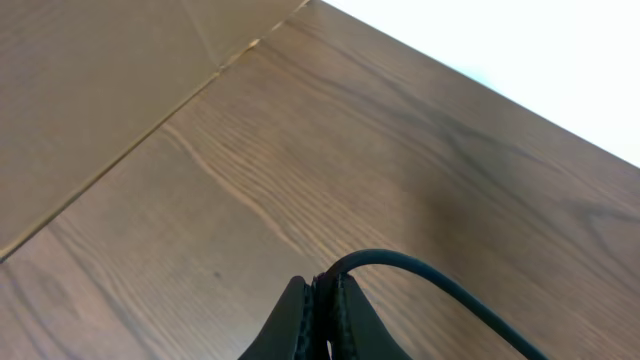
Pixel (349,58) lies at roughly 0.522 m from the camera.
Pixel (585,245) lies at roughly 0.376 m from the camera.
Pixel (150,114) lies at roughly 0.469 m from the camera.
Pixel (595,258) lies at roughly 0.369 m from the camera.
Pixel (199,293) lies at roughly 0.384 m from the camera.
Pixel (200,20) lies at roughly 0.444 m from the camera.
